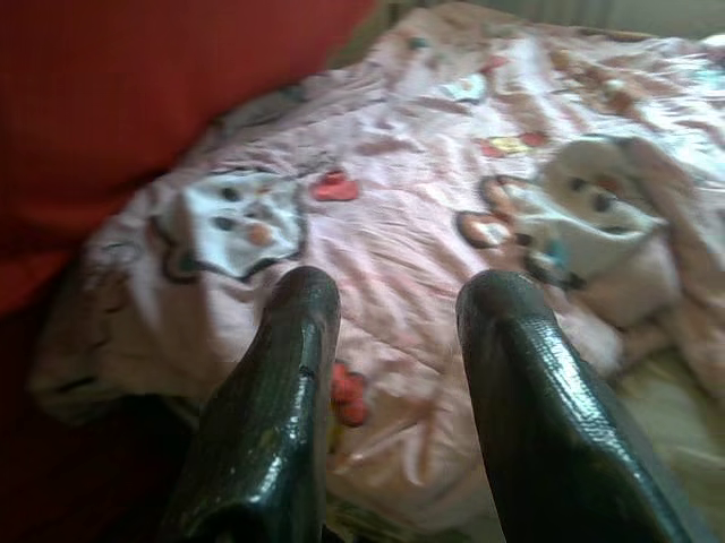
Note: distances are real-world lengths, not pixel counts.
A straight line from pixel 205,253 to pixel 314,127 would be 289 millimeters long.
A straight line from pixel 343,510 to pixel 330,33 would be 686 millimeters long.
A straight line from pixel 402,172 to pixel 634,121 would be 467 millimeters long.
